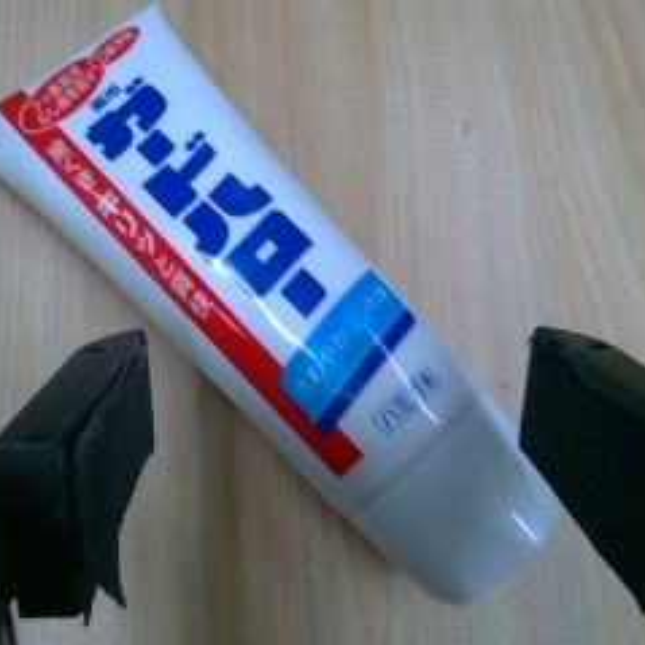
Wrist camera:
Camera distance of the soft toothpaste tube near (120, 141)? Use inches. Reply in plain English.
The distance from the camera to the soft toothpaste tube near (120, 141) is 5.0 in.
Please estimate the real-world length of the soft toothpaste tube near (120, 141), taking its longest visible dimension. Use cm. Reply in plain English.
The real-world length of the soft toothpaste tube near (120, 141) comes to approximately 14.4 cm.
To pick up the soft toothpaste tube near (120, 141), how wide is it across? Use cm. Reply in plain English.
The breadth of the soft toothpaste tube near (120, 141) is about 3.9 cm.
